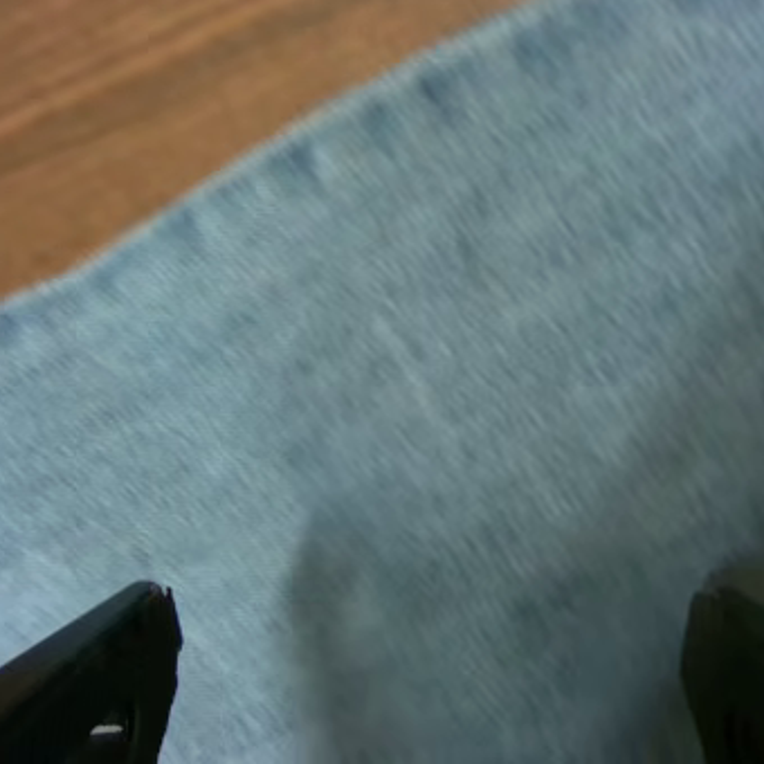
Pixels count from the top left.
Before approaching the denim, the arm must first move 35 millimeters right and 31 millimeters up.
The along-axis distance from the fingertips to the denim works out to 34 millimeters.
